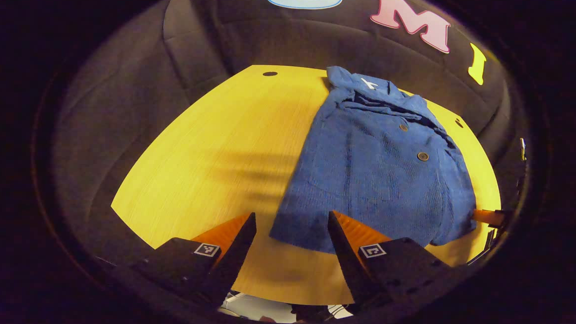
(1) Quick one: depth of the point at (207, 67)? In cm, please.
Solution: Approx. 57.1 cm.
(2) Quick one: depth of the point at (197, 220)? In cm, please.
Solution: Approx. 17.0 cm.
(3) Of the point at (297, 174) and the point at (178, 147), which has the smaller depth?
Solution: The point at (297, 174).
